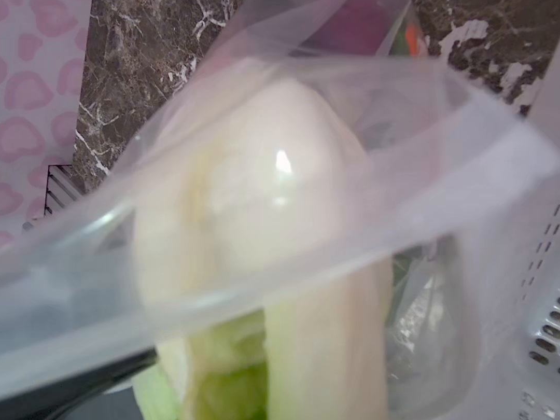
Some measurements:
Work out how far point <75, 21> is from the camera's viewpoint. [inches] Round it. Approximately 21 inches
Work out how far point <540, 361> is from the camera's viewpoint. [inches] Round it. Approximately 9 inches
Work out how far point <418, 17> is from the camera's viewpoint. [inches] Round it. Approximately 10 inches
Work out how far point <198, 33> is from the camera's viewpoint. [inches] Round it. Approximately 14 inches
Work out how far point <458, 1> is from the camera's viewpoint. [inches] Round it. Approximately 9 inches
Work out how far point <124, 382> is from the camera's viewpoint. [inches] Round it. Approximately 3 inches
